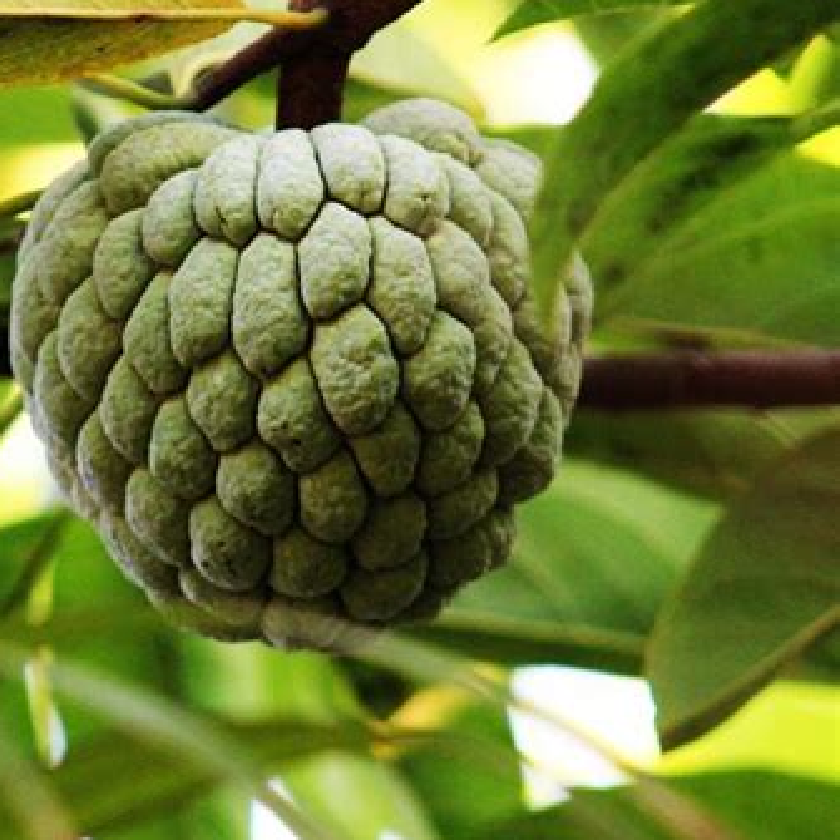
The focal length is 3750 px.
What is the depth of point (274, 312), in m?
0.504
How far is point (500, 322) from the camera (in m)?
0.513
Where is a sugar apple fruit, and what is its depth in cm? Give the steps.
Location: (297, 362)
Edges: (16, 282), (557, 442)
Size in pixels = sqrt((557 - 16)**2 + (442 - 282)**2) = 564 px
Actual size ~ 7.8 cm
Distance = focal length * actual size / size in pixels = 3750 * 7.8 / 564 = 51.9 cm
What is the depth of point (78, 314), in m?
0.519
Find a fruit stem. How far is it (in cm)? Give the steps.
Location: (312, 89)
Edges: (287, 129), (337, 48)
Size in pixels = sqrt((337 - 287)**2 + (129 - 48)**2) = 95 px
Actual size ~ 1.4 cm
Distance = focal length * actual size / size in pixels = 3750 * 1.4 / 95 = 55.3 cm
